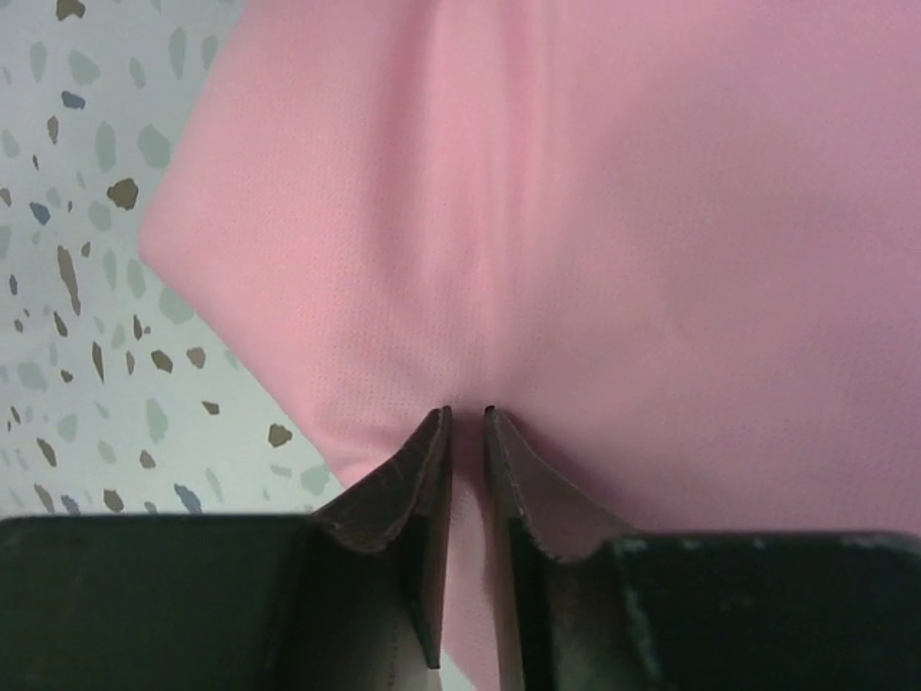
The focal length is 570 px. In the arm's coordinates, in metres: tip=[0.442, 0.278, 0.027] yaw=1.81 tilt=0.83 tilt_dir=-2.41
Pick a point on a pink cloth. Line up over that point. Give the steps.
Pink cloth: pixel (625, 222)
Going straight down, the gripper lands at: (466, 422)
Offset right in the picture ≈ 0.040 m
Offset up in the picture ≈ 0.050 m
Picture right, in the arm's axes = (cos(yaw), sin(yaw)) = (cos(1.81), sin(1.81)) = (-0.237, 0.972)
Picture up, in the arm's axes = (-sin(yaw), cos(yaw)) = (-0.972, -0.237)
Move = offset right × picture right + offset up × picture up = 0.040 × (-0.237, 0.972) + 0.050 × (-0.972, -0.237) = (-0.058, 0.027) m
Goal = tip + move = (0.442, 0.278) + (-0.058, 0.027) = (0.384, 0.305) m
Distance to move = √((-0.058)² + 0.027²) = 0.064 m
Already lined up (within 0.02 m)? 0.064 ≥ 0.02, so no
